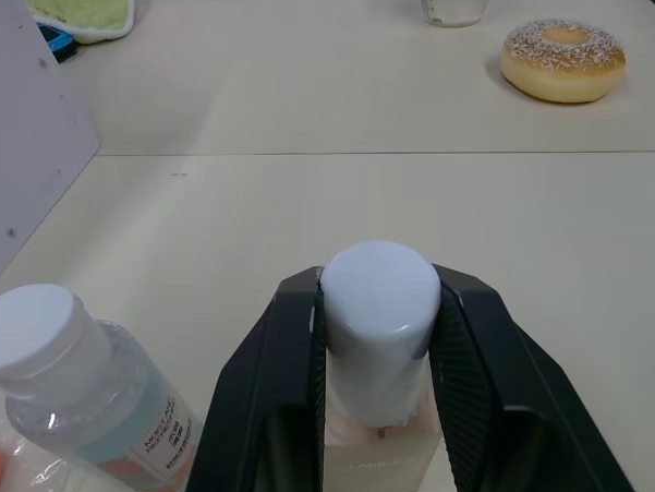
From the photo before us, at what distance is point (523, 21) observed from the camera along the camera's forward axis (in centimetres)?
41.5

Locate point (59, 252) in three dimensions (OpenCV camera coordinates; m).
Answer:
(-0.158, 0.004, 0.252)

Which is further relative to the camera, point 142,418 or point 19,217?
point 19,217

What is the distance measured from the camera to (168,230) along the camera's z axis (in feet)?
0.842

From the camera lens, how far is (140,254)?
24.5 cm

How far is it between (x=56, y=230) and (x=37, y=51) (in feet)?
0.369

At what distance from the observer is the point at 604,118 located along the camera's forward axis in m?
0.300

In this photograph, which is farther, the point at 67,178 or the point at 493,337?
the point at 67,178

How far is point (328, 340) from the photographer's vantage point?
0.087 m

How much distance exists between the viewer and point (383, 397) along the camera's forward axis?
93 millimetres

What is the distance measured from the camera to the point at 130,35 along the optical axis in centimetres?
46.2

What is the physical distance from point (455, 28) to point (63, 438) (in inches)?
17.51

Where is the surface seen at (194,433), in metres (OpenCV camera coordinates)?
(-0.044, 0.061, 0.140)

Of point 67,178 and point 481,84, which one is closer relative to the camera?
point 67,178

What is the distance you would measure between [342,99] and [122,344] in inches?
10.96

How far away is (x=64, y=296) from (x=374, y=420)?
0.248ft

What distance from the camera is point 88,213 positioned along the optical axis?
0.274 meters

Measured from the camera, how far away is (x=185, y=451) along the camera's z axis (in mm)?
133

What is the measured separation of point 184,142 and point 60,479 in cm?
22.7

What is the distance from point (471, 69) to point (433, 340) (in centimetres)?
33.8

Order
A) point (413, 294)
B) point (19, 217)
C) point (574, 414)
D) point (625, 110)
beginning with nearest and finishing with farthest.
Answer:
point (574, 414), point (413, 294), point (19, 217), point (625, 110)

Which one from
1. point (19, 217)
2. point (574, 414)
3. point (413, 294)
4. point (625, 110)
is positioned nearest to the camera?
point (574, 414)

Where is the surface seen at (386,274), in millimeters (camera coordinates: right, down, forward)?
(11, 6, 84)
